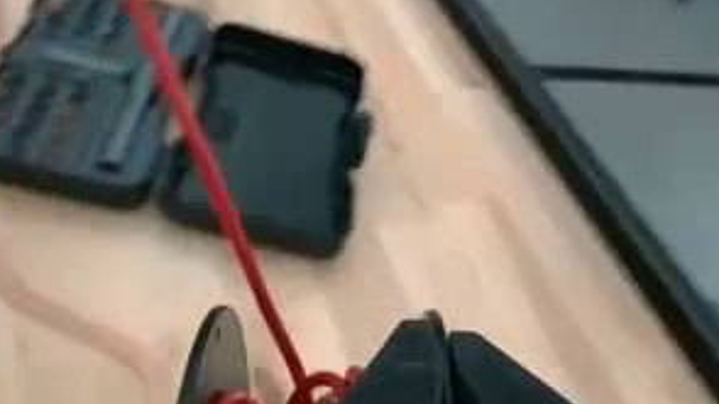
Query: Now find how far the open black bit case at <270, 143> is from point <632, 219>. Answer in cm. Leave out the unit.
Result: 21.0
Query: What's the camera's distance to point <703, 258> (cm)? Leave out the unit.
Result: 182.2
Query: In this picture, how far from the camera is the open black bit case at <270, 143> (cm)? Leave out the unit.
Result: 42.4
Query: Please tell me the depth of point <169, 341> as seen from the camera. Answer in cm. Leave out the unit.
Result: 32.4
